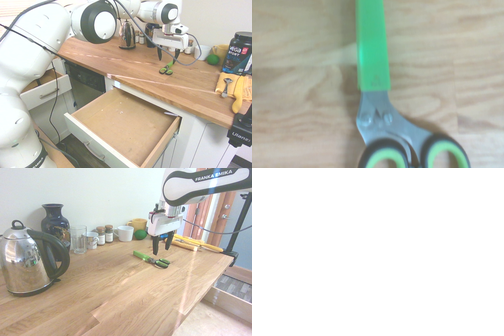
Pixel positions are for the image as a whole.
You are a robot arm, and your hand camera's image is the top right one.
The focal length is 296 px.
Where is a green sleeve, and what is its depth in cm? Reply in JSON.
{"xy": [373, 39], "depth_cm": 18.6}
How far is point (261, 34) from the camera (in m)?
0.211
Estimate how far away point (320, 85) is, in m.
0.209
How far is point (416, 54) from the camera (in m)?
0.212
